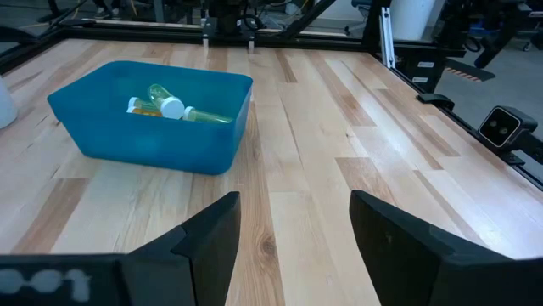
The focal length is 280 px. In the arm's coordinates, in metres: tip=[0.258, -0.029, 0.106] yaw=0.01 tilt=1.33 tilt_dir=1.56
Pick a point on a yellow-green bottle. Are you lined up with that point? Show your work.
Yellow-green bottle: at (166, 102)
Going straight down, the gripper lands: below the image
Offset right in the image ≈ -0.126 m
Offset up in the image ≈ 0.206 m
Image right, in the arm's axes = (cos(yaw), sin(yaw)) = (cos(0.01), sin(0.01)) = (1.000, 0.010)
Image up, in the arm's axes = (-sin(yaw), cos(yaw)) = (-0.010, 1.000)
Move = offset right × image right + offset up × image up = -0.126 × (1.000, 0.010) + 0.206 × (-0.010, 1.000) = (-0.128, 0.205) m
Goal = tip + move = (0.258, -0.029) + (-0.128, 0.205) = (0.130, 0.176) m
Distance to move = √((-0.128)² + 0.205²) = 0.242 m
Lined up (within 0.02 m)? 0.242 ≥ 0.02, so no
